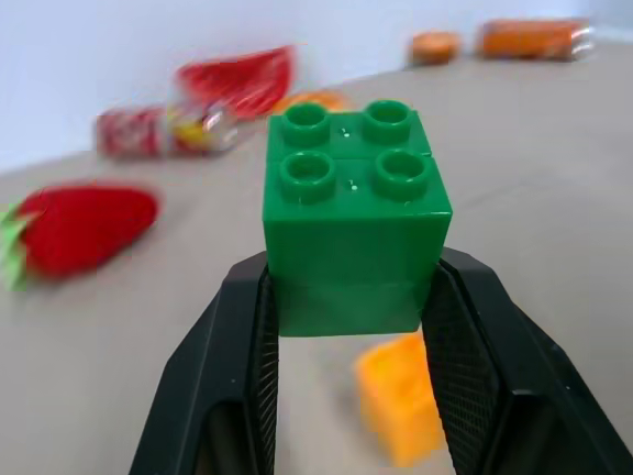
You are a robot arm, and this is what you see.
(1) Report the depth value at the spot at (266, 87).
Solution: The spot at (266, 87) is at a depth of 0.589 m.
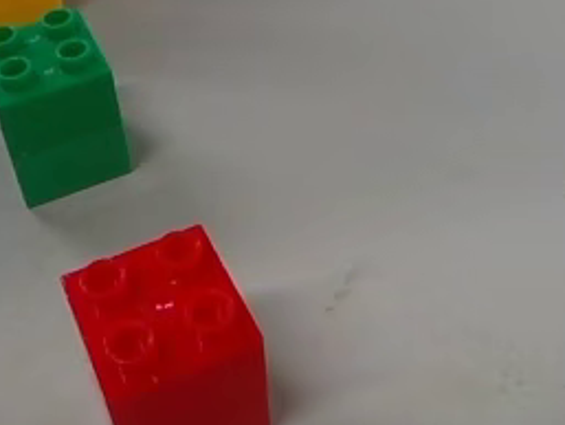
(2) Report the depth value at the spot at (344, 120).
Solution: The spot at (344, 120) is at a depth of 0.242 m.
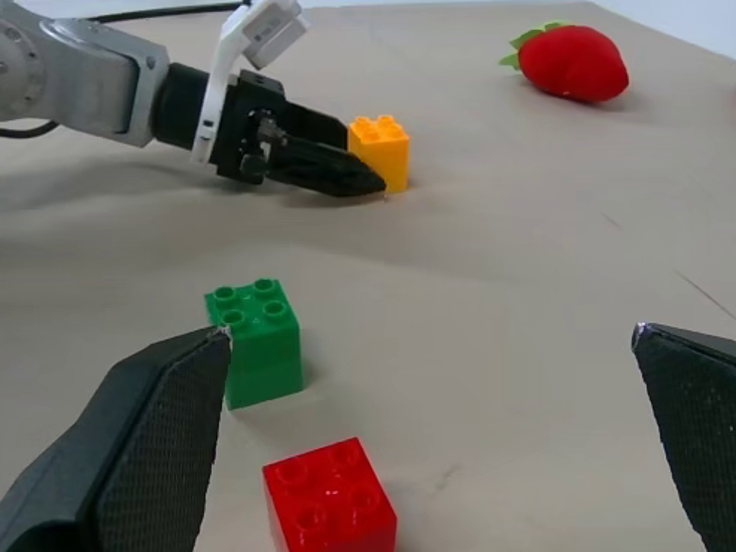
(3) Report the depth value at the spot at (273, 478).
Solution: The spot at (273, 478) is at a depth of 0.166 m.
